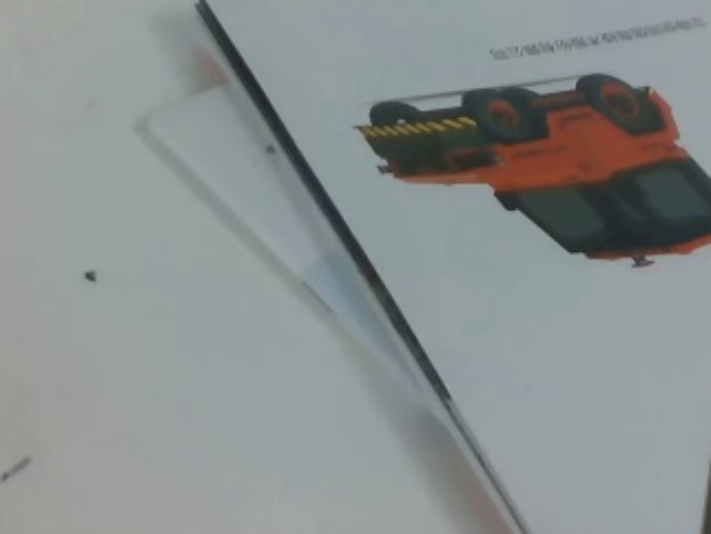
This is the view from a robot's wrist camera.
**Is the spot at pixel (701, 80) further away from the camera than the spot at pixel (390, 309)?
(1) No
(2) Yes**
(2) Yes

**Determine the distance from the truck brochure at (585, 160) to the spot at pixel (65, 402).
(1) 5.5 in
(2) 9.3 in**
(1) 5.5 in

**Which one is more in the foreground, the spot at pixel (134, 504) or the spot at pixel (375, 240)?
(1) the spot at pixel (134, 504)
(2) the spot at pixel (375, 240)**
(1) the spot at pixel (134, 504)

**Is it the case that the spot at pixel (65, 402) lies farther from the camera than the truck brochure at (585, 160)?
(1) Yes
(2) No**
(2) No

**Range to the spot at pixel (402, 273)?
(1) 3.7 in
(2) 6.5 in
(3) 11.6 in
(4) 2.1 in**
(3) 11.6 in

**Not the pixel distance, the real one: how far is the spot at pixel (701, 80) from the spot at pixel (608, 207)?
(1) 2.5 in
(2) 1.2 in
(3) 0.6 in
(4) 0.3 in**
(1) 2.5 in

**Please report the distance between the lens and the spot at pixel (608, 207).
(1) 5.6 in
(2) 18.8 in
(3) 12.5 in
(4) 8.4 in**
(3) 12.5 in

